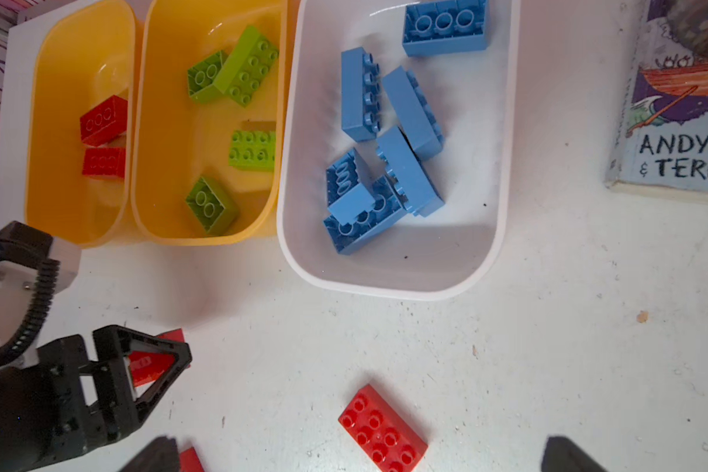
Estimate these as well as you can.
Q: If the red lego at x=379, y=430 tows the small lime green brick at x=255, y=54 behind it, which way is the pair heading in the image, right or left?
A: Right.
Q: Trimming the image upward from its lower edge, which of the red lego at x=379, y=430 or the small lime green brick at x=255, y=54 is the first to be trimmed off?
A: The red lego.
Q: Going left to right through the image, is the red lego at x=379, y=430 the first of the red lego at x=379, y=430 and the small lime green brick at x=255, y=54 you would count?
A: No.
